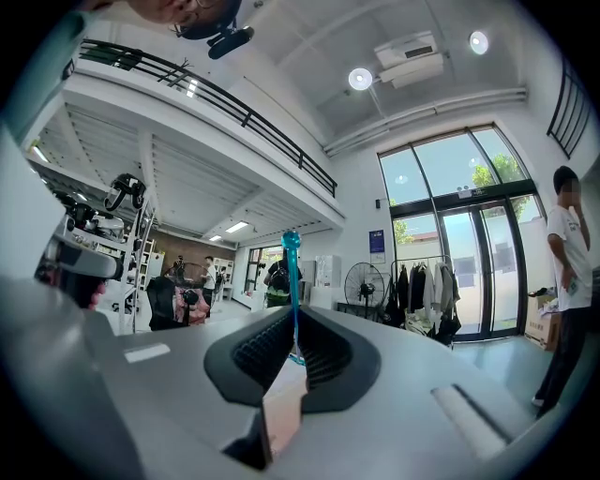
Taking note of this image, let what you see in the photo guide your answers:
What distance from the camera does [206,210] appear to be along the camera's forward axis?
11.255ft

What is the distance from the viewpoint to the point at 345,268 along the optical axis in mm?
2956

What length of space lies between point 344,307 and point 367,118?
517.0cm

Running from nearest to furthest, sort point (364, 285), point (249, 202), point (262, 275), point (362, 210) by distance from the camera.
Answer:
1. point (364, 285)
2. point (249, 202)
3. point (362, 210)
4. point (262, 275)

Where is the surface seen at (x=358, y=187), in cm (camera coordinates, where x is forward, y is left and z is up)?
(327.6, -146.0, 125.3)

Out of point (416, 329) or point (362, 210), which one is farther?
point (362, 210)

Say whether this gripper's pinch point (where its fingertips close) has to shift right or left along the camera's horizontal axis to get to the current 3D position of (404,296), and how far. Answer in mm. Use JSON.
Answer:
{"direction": "right", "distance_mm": 1682}

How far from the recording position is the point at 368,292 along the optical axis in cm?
184.4

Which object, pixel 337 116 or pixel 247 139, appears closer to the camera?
pixel 247 139

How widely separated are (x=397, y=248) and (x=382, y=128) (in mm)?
2978

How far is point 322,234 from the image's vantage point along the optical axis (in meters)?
3.63

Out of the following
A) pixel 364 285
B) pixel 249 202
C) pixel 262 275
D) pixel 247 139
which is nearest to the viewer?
pixel 247 139

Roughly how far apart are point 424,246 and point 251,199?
340.5cm

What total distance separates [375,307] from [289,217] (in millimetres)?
2783

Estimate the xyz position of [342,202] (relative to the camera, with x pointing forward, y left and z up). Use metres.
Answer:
(3.465, -1.081, 0.870)

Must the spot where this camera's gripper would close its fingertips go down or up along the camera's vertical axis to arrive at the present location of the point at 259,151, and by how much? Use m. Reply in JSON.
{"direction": "up", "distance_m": 1.174}

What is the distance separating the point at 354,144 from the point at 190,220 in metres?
5.77

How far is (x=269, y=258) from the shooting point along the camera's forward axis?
539.7cm

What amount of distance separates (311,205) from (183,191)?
2857mm

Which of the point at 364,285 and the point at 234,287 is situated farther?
the point at 234,287

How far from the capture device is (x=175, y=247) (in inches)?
180.44

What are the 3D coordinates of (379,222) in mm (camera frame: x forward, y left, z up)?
(2719, -1652, 299)

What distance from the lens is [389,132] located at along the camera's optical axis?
288.1 centimetres

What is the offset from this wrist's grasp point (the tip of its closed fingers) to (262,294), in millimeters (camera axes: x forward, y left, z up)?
(4477, 1321, -1957)

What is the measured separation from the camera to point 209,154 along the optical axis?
133.6 cm

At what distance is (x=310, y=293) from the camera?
2794mm

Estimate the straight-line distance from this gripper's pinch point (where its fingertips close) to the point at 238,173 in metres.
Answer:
1.99
